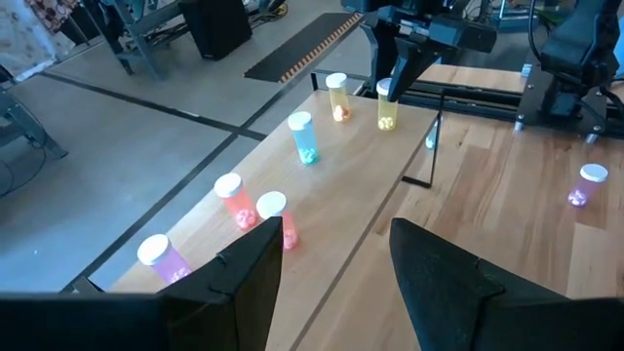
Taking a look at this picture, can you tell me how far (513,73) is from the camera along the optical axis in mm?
685

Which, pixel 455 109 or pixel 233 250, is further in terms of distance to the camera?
pixel 455 109

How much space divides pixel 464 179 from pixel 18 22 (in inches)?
201.96

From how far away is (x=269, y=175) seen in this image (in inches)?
15.32

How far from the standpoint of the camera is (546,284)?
0.377 m

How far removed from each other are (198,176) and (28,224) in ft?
3.626

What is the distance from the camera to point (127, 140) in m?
2.517

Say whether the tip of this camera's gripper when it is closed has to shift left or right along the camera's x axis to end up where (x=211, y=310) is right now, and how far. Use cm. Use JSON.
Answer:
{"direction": "left", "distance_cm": 2.5}

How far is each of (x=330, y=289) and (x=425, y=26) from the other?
287mm

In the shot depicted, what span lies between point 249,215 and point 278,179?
6.8 cm

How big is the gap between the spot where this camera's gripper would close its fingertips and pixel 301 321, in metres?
0.177

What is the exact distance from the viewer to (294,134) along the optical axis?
36.1cm

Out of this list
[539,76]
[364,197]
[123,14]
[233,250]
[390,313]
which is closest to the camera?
[233,250]

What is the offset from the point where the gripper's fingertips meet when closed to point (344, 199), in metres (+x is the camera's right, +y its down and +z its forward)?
(0.023, 0.004, 0.229)

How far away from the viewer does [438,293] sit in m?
0.075

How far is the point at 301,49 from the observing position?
314.7 centimetres

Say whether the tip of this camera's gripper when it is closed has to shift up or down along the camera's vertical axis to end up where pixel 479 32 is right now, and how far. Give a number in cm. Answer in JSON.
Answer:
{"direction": "up", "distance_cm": 16.2}

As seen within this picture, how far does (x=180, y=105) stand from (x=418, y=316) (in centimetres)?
302.5

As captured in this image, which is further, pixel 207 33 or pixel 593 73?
pixel 207 33

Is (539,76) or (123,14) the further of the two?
(123,14)

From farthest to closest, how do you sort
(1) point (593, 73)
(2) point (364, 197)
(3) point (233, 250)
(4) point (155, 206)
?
(4) point (155, 206) > (1) point (593, 73) > (2) point (364, 197) > (3) point (233, 250)

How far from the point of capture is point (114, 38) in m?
3.339

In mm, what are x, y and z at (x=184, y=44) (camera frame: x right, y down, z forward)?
(-1570, -1625, 3809)

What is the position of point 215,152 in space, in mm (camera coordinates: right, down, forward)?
(-672, -175, 2162)

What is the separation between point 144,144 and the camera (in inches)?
95.21

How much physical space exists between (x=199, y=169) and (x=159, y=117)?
96.9cm

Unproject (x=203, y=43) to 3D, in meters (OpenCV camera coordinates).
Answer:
(-1.143, -1.390, 3.238)
